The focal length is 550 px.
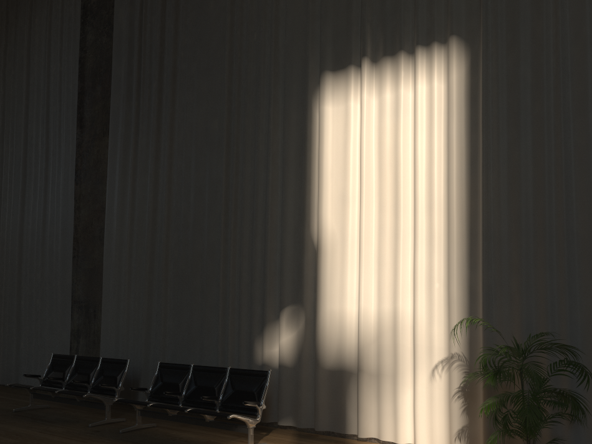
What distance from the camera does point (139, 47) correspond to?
9.19 meters

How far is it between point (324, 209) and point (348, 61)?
5.86 feet

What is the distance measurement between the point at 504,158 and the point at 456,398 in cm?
247

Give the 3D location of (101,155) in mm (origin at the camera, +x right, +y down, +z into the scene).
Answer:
(-3348, -1128, 9688)

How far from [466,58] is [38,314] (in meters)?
8.26

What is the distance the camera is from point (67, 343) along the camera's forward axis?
9312mm

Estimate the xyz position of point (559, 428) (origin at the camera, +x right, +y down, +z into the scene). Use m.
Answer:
(2.45, 1.90, 4.89)

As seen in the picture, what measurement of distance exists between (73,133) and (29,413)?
16.2 ft

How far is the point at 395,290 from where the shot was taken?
6017mm

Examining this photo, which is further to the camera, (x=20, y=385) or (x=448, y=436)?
(x=20, y=385)

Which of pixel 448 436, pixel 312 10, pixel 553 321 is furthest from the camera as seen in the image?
pixel 312 10

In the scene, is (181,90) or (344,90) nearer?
(344,90)

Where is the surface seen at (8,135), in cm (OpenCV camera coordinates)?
(-574, -170, 1126)

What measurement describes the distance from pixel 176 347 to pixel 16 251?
478cm

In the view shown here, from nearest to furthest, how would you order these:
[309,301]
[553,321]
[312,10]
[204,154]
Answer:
[553,321] < [309,301] < [312,10] < [204,154]

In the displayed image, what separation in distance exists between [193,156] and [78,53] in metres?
3.75

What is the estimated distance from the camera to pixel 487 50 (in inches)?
234

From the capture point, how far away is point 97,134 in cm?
985

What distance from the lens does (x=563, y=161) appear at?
5.28m

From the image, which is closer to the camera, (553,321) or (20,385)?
(553,321)

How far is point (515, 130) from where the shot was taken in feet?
18.4

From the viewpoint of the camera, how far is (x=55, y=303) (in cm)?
965

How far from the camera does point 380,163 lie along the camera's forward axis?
253 inches
